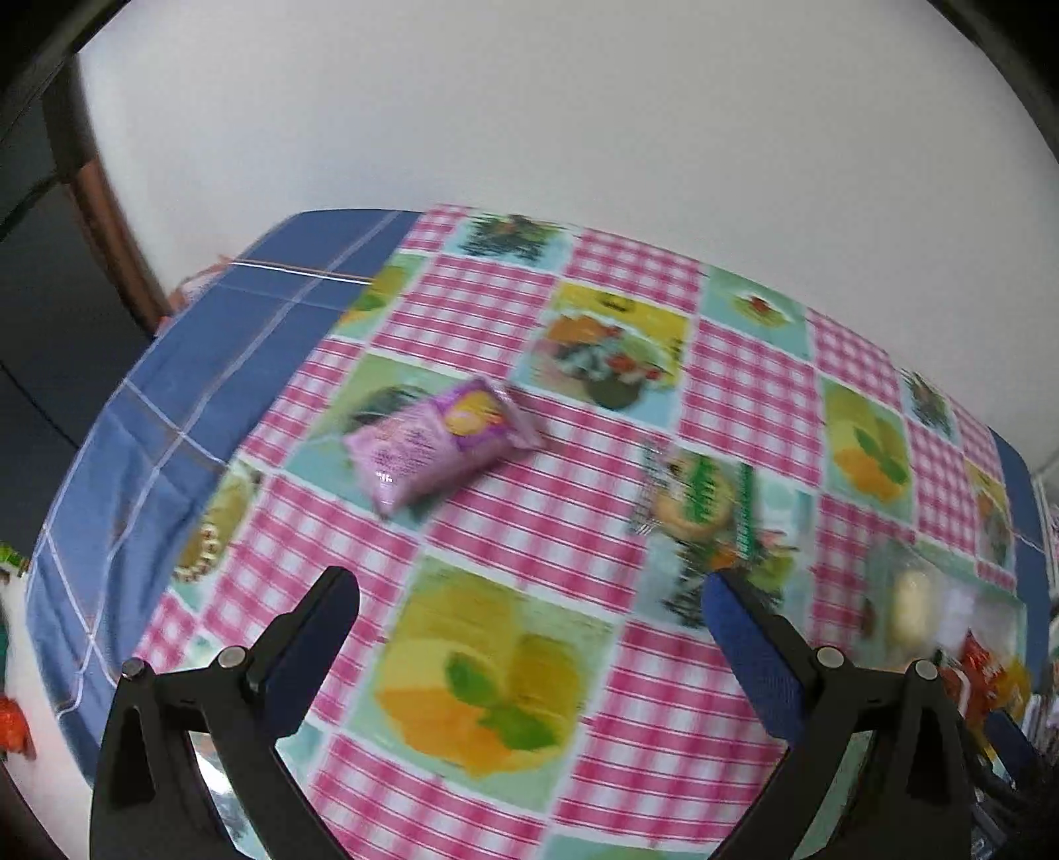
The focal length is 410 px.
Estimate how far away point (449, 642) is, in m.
0.197
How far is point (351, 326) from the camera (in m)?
0.316
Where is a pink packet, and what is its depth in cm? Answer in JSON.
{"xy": [421, 449], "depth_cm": 21.9}
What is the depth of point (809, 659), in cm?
6.1
